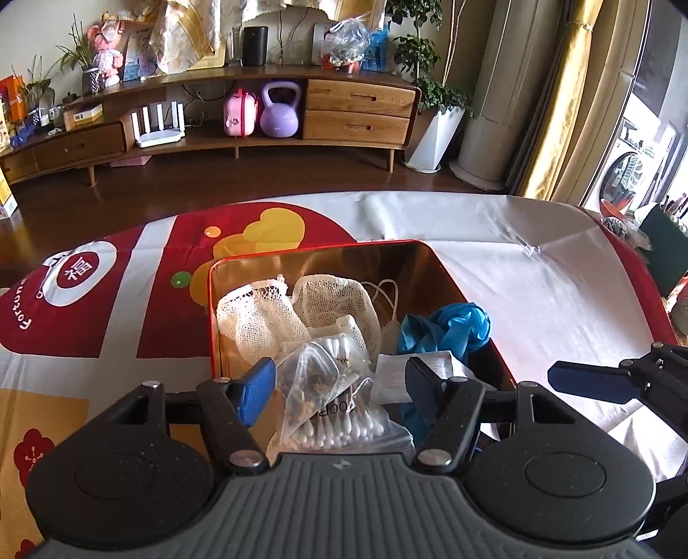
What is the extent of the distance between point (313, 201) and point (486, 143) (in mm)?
1471

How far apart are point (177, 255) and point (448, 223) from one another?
0.33m

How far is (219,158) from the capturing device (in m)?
1.45

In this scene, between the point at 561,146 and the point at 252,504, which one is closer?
the point at 252,504

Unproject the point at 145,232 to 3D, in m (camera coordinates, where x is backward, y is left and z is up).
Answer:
(-0.324, 0.227, 0.063)

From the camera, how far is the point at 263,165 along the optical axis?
1.44 m

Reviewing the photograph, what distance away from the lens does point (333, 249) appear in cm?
25.2

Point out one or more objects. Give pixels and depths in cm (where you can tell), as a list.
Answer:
- crumpled blue plastic glove (447, 327): 20.9 cm
- white drawstring cord (389, 297)
- folded white printed paper slip (396, 376): 18.1 cm

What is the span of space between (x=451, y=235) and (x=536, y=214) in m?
0.19

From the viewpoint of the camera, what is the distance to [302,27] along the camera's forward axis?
120.1 centimetres

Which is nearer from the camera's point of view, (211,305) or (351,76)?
(211,305)

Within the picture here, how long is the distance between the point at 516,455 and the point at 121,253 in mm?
374

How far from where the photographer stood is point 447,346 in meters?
0.20

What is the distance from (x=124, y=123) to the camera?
41.39 inches

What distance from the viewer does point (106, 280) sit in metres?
0.27

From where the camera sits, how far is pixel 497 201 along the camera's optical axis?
470mm

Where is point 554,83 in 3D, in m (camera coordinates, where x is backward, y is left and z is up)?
(-1.032, -1.004, 0.951)

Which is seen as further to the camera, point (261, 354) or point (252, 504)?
point (261, 354)
